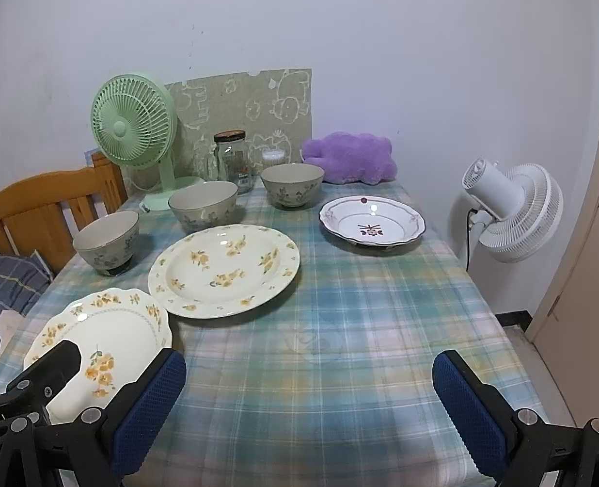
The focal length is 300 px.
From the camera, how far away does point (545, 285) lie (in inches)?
39.58

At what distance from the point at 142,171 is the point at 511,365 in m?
0.928

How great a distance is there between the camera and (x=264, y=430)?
8.69 inches

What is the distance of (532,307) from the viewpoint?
3.508 feet

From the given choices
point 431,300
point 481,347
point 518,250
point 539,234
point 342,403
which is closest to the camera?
point 342,403

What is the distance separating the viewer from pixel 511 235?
591 millimetres

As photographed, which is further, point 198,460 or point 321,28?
point 321,28

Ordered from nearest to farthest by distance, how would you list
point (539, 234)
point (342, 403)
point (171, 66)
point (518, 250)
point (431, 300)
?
point (342, 403)
point (431, 300)
point (539, 234)
point (518, 250)
point (171, 66)

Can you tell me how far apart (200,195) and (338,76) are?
1.440ft

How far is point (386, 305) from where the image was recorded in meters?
0.348

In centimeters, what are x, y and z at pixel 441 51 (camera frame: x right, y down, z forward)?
(36.2, -51.1, 59.6)

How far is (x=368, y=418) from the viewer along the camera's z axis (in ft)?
0.740

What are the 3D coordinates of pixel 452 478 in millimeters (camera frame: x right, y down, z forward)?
(125, 189, 163)

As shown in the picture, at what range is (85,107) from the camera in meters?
0.643

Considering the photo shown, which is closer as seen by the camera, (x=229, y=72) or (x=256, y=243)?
(x=256, y=243)

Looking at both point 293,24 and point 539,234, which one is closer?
point 539,234

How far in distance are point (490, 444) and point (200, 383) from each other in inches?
10.66

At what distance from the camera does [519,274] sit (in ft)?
3.213

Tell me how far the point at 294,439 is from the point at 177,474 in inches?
4.26

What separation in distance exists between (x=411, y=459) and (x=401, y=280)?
0.245 m

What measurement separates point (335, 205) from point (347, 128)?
307mm

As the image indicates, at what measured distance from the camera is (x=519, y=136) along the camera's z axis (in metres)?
0.696

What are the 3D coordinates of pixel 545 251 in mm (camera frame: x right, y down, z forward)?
(999, 10, 910)
